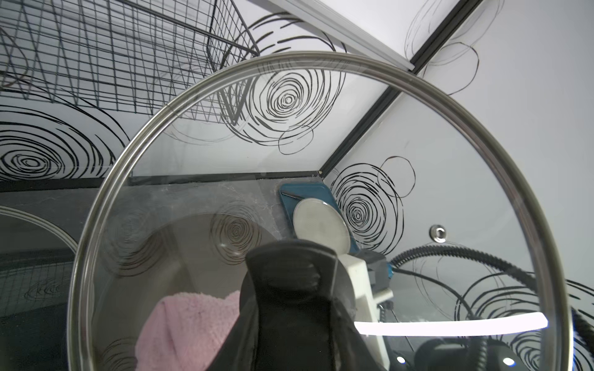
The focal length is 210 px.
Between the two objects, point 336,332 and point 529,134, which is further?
point 529,134

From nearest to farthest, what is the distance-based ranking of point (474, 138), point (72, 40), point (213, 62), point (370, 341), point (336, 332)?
point (336, 332) → point (474, 138) → point (370, 341) → point (72, 40) → point (213, 62)

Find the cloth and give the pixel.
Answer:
[189, 321]

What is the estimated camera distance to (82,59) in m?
0.301

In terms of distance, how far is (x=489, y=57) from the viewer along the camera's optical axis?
461 mm

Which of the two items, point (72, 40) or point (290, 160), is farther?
point (290, 160)

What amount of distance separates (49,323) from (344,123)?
2.425ft

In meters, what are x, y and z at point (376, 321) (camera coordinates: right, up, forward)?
(0.072, -0.110, 0.182)

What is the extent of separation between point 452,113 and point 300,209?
1.674ft

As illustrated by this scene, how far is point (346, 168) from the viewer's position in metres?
0.792

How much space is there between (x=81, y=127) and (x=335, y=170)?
717 millimetres

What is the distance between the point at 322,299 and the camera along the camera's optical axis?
82 mm

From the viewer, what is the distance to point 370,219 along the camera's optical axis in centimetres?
72.2

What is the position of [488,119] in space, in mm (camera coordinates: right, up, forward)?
(440, 146, 470)

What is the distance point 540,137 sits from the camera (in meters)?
0.414

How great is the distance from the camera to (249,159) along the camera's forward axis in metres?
0.617

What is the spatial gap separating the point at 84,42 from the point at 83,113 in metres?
0.118

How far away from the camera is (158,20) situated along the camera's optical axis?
29.5 cm
